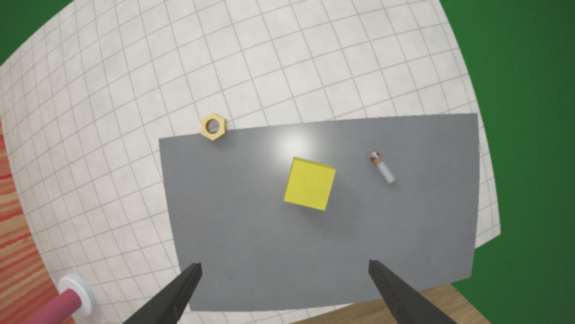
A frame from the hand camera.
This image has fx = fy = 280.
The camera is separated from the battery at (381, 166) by 14.4 in.
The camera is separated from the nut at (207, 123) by 14.3 in.
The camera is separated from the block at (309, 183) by 13.0 in.
